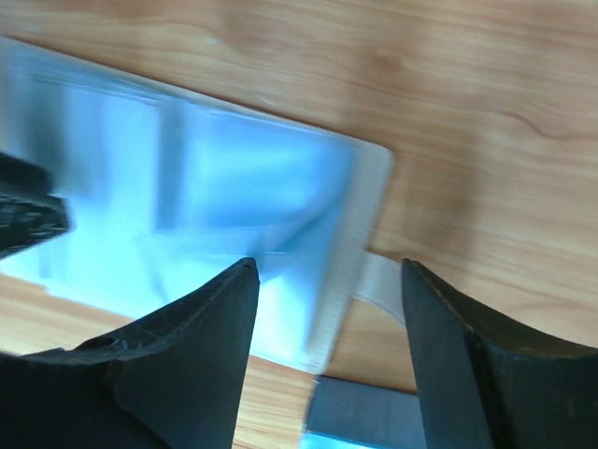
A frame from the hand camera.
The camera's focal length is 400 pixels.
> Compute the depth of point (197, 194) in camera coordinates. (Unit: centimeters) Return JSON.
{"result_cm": 16.3}
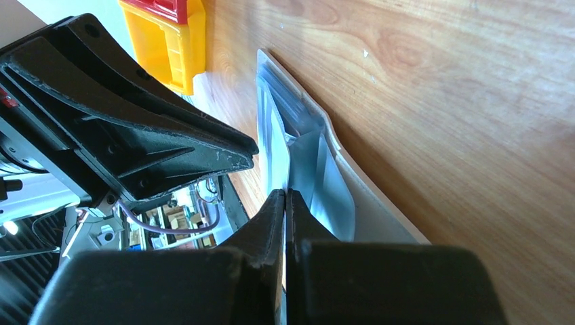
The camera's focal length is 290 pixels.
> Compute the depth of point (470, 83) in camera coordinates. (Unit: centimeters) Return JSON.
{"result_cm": 7.0}
